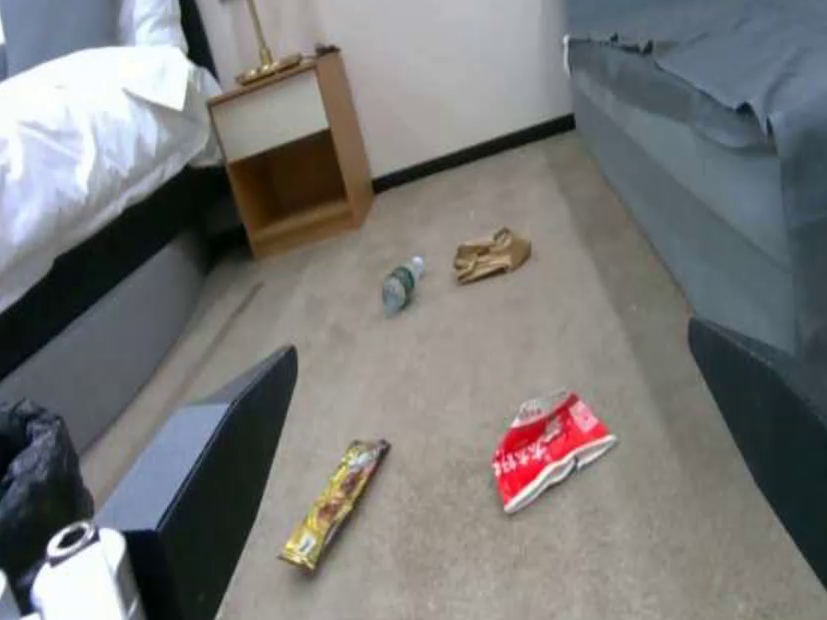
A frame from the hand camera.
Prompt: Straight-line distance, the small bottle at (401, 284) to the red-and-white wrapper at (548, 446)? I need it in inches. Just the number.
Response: 21.5

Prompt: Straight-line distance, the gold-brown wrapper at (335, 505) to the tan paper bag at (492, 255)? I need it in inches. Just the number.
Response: 22.8

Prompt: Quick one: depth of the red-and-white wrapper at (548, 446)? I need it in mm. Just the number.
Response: 649

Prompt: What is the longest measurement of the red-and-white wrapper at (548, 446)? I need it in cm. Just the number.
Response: 15.5

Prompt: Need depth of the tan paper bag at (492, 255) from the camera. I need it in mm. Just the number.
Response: 1130

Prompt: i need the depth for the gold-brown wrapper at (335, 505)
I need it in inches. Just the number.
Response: 27.2

